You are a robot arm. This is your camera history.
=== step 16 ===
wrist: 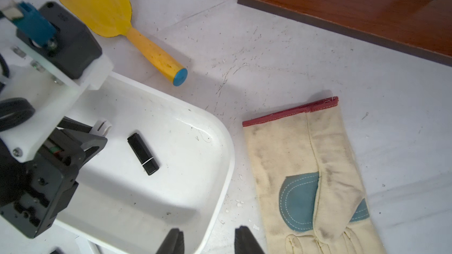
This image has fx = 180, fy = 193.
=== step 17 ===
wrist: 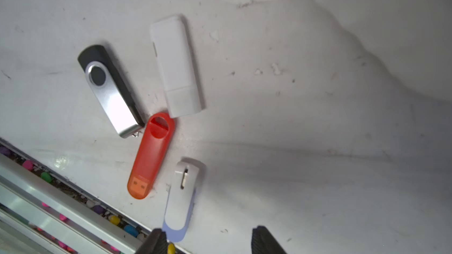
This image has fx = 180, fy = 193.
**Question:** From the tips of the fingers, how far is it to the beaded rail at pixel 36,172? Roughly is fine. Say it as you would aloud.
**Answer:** one hundred eighty-seven millimetres

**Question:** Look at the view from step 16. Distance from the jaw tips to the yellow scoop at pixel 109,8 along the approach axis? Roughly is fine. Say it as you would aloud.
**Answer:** two hundred thirty-nine millimetres

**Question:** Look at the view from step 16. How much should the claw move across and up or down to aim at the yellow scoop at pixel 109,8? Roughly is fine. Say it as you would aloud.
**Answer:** one hundred forty-two millimetres left; one hundred twenty-five millimetres up

